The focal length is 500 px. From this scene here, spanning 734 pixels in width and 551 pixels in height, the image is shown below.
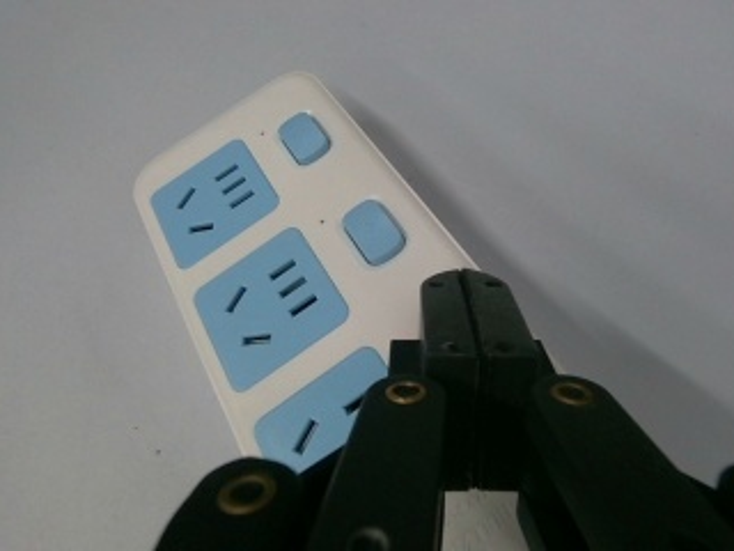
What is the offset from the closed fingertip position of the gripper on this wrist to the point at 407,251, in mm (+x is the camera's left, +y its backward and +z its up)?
(8, -13, 12)

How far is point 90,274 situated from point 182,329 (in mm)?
52

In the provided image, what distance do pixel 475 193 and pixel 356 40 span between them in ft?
0.305

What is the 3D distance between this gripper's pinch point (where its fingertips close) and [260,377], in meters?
0.049

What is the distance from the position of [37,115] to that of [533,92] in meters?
0.231

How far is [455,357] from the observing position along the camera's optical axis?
0.075 meters

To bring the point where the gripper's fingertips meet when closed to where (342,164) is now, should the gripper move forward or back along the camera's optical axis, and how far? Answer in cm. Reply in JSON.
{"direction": "forward", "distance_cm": 3.1}

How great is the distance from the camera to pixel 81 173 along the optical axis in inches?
8.81

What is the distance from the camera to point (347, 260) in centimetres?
12.8

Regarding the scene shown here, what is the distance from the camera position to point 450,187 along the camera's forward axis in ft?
0.534

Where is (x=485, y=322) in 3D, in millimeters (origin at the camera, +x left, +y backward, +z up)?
(-20, -81, -8)

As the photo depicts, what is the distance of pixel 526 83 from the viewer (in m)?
0.170

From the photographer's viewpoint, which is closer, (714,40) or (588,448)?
(588,448)

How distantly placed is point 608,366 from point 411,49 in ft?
0.455

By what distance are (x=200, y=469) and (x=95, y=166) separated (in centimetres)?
14.4

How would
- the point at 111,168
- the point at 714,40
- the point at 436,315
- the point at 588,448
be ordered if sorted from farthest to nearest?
the point at 111,168
the point at 714,40
the point at 436,315
the point at 588,448

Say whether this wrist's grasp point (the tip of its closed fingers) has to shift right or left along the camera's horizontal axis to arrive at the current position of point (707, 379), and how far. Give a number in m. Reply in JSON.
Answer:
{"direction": "right", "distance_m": 0.066}

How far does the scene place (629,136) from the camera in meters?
0.149

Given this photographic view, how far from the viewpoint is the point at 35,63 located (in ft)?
0.900

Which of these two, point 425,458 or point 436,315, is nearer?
point 425,458

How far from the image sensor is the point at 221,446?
0.492 feet

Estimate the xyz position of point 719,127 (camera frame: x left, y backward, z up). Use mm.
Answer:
(-106, -140, 45)

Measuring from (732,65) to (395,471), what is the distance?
0.168 metres

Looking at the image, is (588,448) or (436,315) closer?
(588,448)

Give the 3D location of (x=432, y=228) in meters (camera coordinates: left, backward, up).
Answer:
(-0.017, -0.124, 0.012)

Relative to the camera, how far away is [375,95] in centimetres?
19.0

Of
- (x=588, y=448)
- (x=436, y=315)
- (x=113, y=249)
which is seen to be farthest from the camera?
(x=113, y=249)
